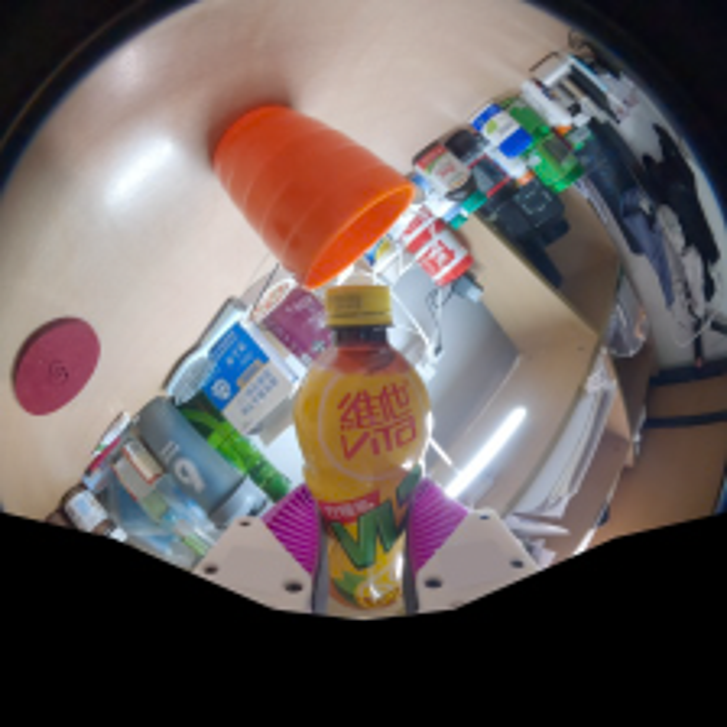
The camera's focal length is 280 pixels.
Which is the more faraway one, the surface at (277,472) or the surface at (358,546)? Answer in a sentence. It's the surface at (277,472).
Checking: how far is the orange plastic cup located at (313,180) from the surface at (465,485)? (in inches) No need to be exact. Tell me briefly. 17 inches
What's the camera depth reading for the orange plastic cup located at (313,180)? (in inches) No need to be exact. Tell me briefly. Roughly 4 inches from the viewpoint.
Any idea how far the surface at (563,426) is from the surface at (124,374)? (in inches) No need to be exact. Tell me briefly. Looks like 23 inches.
I'd like to know which is nearer the camera: the surface at (563,426) or the surface at (579,300). Tell me briefly. the surface at (563,426)
Estimate how far the surface at (277,472) lies from the surface at (507,498) in the physical scene. (in inches) No need to be exact. Tell me briefly. About 15 inches, straight-line.
